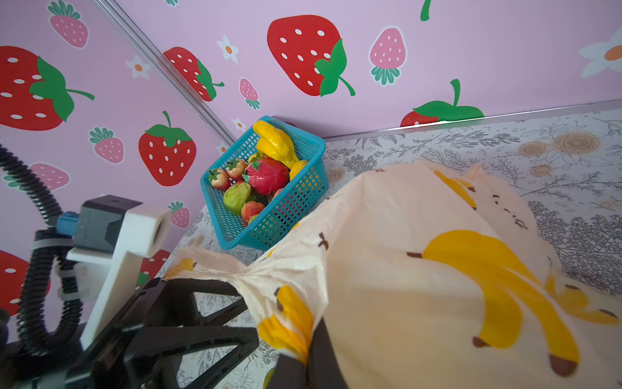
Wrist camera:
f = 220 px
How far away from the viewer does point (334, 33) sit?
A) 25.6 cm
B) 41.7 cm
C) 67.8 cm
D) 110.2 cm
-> B
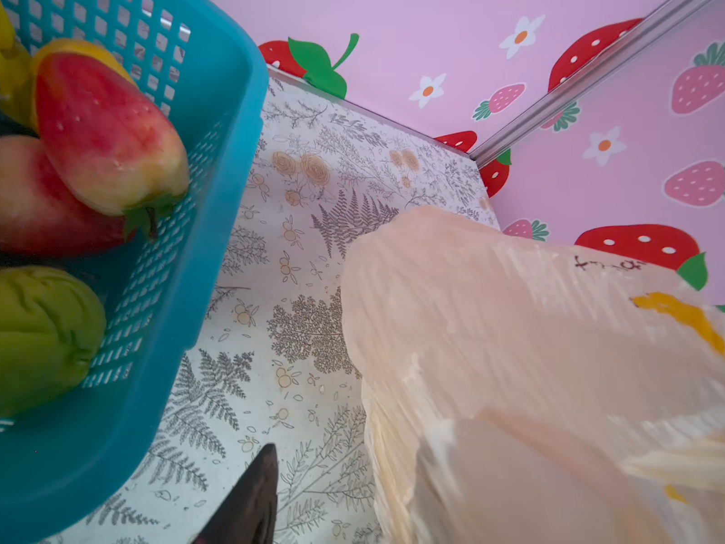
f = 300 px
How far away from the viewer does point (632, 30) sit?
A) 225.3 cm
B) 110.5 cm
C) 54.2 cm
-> C
